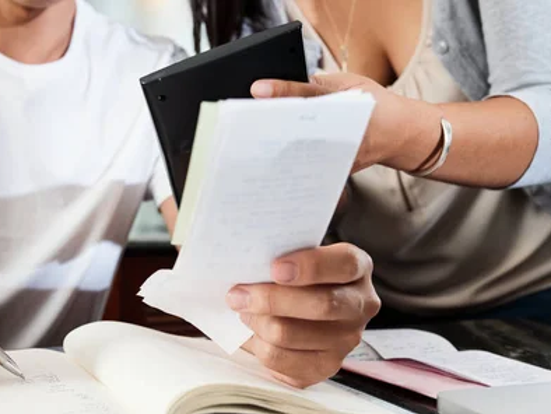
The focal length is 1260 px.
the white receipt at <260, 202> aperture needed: 78 millimetres
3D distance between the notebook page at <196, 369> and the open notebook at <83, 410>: 77 millimetres
